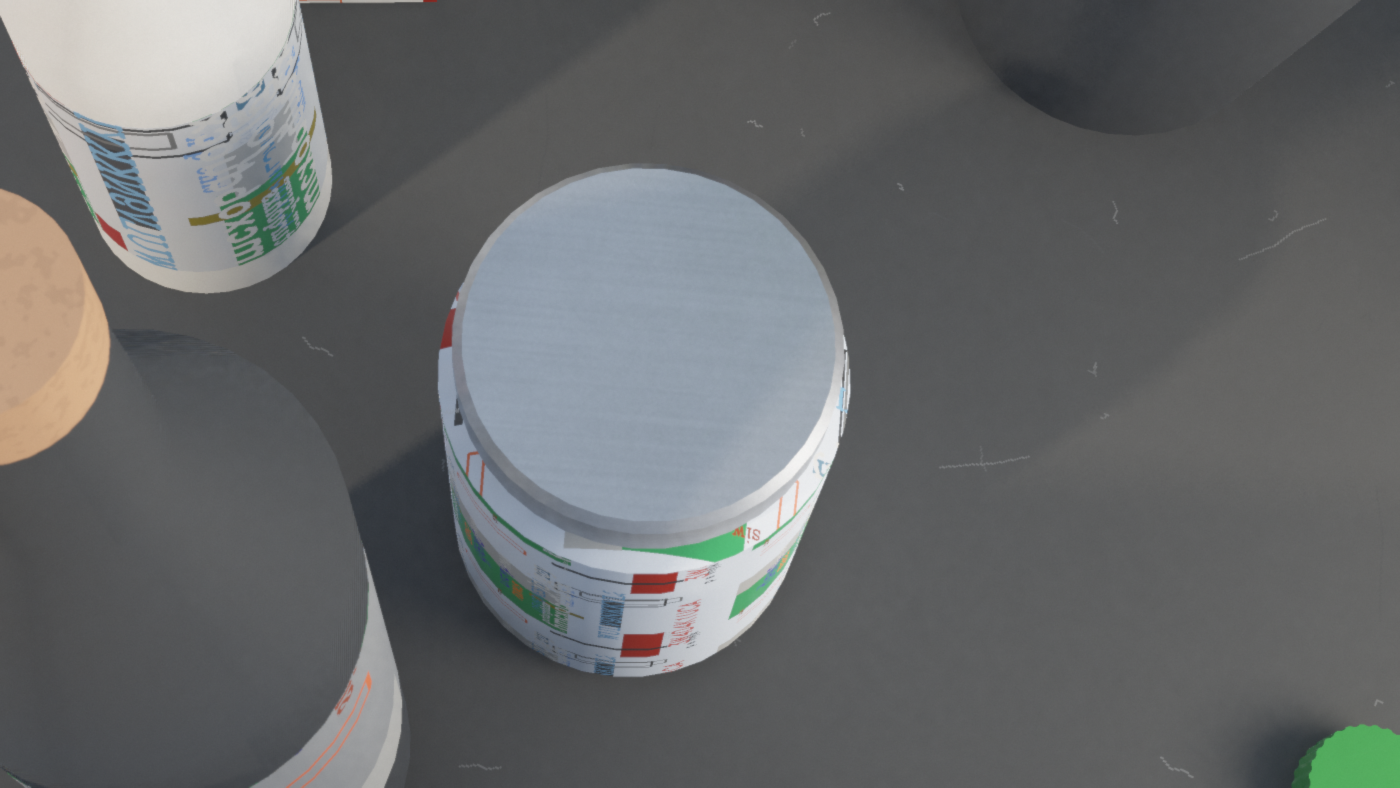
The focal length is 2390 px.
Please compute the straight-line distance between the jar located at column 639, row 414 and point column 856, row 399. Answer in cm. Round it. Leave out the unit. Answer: 15
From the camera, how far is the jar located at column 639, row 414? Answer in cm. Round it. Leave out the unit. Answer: 46
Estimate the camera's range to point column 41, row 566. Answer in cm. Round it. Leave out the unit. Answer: 33
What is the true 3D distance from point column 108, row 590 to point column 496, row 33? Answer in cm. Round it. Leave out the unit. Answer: 31
